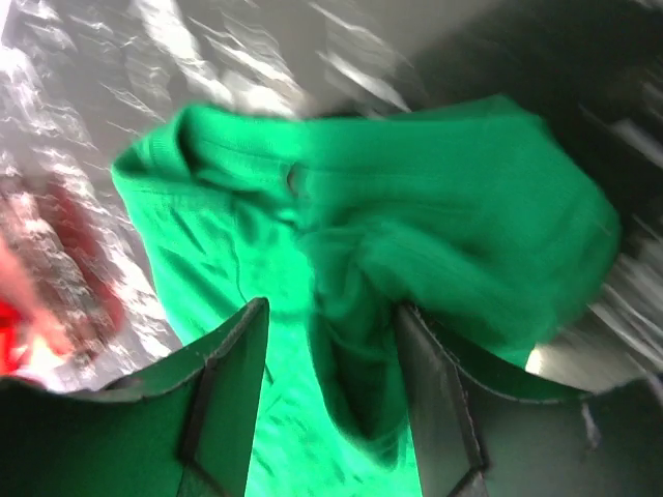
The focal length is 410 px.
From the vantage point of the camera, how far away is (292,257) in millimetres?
159

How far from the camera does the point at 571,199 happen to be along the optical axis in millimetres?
101

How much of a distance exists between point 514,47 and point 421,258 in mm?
60

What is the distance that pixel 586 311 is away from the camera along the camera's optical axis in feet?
0.375

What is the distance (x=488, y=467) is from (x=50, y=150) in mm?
350

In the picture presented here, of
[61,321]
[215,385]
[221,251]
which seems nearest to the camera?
[215,385]

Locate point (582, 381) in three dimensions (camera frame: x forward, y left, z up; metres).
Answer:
(0.124, -0.076, -0.040)

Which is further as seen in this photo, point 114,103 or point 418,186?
point 114,103

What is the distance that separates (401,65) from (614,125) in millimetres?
57

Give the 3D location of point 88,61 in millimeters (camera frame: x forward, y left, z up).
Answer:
(217, 133, 103)

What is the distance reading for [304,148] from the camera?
5.52 inches

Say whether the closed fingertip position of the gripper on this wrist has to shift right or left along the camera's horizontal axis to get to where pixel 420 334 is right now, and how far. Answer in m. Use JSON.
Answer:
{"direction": "right", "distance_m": 0.024}

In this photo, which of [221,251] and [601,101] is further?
[221,251]

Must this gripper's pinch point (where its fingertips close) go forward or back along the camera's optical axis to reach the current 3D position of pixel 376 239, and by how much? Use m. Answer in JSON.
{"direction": "back", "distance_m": 0.022}

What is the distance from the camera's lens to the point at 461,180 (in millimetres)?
113

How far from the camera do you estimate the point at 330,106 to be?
0.449ft

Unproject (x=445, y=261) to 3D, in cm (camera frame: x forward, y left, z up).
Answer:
(11.8, -3.2, -0.2)

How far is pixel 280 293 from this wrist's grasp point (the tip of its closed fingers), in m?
0.030

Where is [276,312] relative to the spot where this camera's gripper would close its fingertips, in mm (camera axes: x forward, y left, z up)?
(25, 24, -6)

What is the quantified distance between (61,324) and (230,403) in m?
0.515

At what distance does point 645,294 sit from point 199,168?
0.159 m

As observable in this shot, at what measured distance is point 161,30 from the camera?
0.564ft

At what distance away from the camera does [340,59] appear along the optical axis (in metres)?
0.128

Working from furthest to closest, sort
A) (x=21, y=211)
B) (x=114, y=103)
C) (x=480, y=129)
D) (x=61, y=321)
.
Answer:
(x=61, y=321) > (x=21, y=211) > (x=114, y=103) > (x=480, y=129)

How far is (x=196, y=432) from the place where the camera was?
7.3 cm

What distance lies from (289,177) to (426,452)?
0.324ft

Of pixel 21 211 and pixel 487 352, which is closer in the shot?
pixel 487 352
